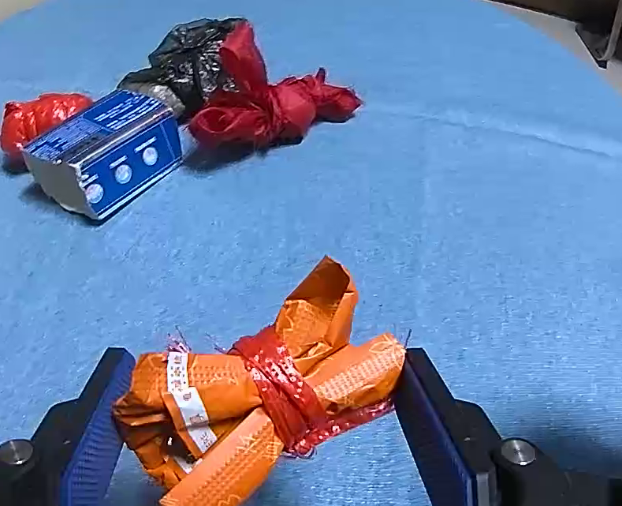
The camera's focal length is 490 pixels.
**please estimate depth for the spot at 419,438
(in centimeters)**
9.9

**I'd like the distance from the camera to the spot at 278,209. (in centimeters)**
29.3

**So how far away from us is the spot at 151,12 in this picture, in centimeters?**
51.5

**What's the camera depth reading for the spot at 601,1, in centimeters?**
206.3

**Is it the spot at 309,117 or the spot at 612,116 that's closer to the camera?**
spot at 309,117

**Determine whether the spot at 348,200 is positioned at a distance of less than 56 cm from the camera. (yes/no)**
yes

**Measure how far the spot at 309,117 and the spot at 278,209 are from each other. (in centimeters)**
7.8

